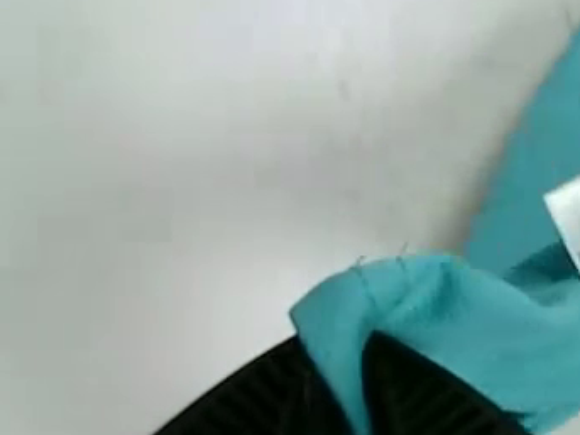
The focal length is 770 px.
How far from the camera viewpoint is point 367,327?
0.14m

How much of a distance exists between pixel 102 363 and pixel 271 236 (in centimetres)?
9.4

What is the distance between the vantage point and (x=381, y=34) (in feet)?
0.97

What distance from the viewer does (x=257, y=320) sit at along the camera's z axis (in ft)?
1.04

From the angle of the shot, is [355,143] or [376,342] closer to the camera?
[376,342]

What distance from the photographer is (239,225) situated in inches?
12.60

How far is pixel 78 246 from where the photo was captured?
1.123 feet

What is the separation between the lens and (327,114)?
0.30m

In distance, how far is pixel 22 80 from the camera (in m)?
0.35

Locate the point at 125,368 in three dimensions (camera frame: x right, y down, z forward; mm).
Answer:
(-69, 64, 337)

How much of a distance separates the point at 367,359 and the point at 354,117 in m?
0.18

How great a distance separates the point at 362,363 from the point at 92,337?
0.765 ft

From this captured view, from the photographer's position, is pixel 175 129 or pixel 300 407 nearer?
pixel 300 407

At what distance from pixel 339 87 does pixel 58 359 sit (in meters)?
0.17

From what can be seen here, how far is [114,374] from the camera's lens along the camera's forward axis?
0.34 metres

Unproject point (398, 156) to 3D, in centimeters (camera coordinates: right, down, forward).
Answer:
(4.2, -2.4, 29.5)

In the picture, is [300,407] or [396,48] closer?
[300,407]

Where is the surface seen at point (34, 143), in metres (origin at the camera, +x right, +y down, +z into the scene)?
(-0.109, -0.032, 0.347)

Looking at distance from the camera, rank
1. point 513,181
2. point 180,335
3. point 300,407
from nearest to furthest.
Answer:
point 300,407
point 513,181
point 180,335

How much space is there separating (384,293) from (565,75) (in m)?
0.15

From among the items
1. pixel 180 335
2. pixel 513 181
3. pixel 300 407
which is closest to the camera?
pixel 300 407

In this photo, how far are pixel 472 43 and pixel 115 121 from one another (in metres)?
0.15

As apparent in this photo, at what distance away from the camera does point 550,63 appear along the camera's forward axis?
10.87 inches
